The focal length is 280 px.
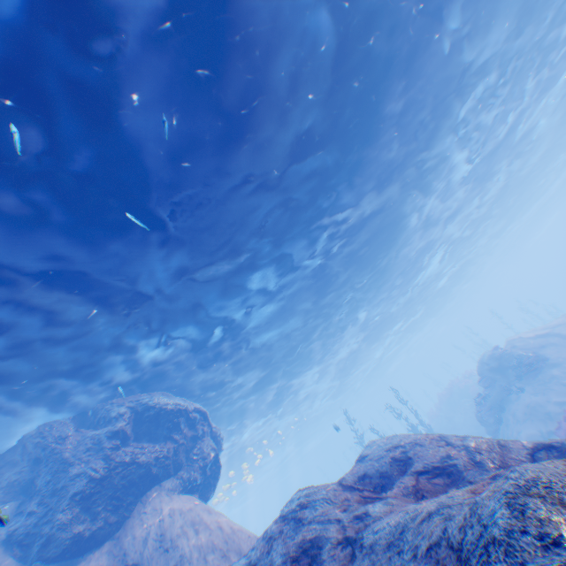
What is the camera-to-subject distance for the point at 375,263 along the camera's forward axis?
19047mm

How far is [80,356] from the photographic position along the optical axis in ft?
31.0

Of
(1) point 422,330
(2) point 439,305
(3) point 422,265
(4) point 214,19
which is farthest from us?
(1) point 422,330

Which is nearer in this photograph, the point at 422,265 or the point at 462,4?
the point at 462,4

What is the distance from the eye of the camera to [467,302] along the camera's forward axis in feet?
210

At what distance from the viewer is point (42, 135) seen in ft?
18.0

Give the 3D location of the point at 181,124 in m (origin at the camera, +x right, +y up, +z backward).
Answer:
(-2.43, 3.81, -6.80)

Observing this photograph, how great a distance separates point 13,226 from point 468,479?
10.3m

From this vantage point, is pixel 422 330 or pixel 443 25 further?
pixel 422 330

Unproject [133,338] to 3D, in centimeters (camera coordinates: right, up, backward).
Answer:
(-546, -202, -1037)

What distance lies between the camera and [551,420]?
13641 millimetres

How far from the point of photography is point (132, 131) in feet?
20.7

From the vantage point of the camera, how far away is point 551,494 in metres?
2.55

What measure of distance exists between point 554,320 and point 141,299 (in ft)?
77.5

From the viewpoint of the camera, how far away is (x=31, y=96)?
509 cm

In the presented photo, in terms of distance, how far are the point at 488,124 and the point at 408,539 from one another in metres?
20.0

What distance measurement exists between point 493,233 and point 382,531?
40.6m

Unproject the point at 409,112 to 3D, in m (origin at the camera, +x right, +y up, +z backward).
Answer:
(5.11, 6.86, -11.40)

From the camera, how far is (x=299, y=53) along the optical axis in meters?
7.37

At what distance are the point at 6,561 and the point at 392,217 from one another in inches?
779

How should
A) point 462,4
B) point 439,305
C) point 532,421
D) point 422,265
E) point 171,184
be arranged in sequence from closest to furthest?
1. point 171,184
2. point 462,4
3. point 532,421
4. point 422,265
5. point 439,305

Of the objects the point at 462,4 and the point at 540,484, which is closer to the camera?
the point at 540,484

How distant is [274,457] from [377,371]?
2255cm
